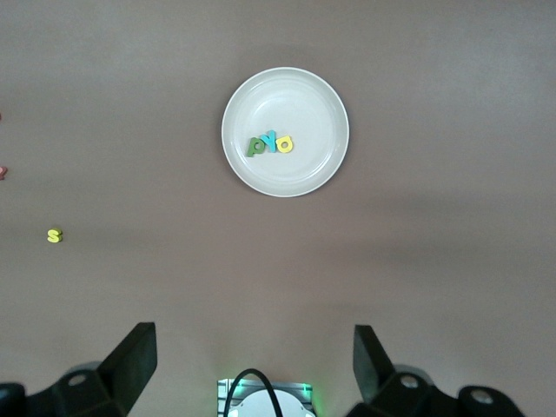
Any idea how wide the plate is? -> Around 7.8 in.
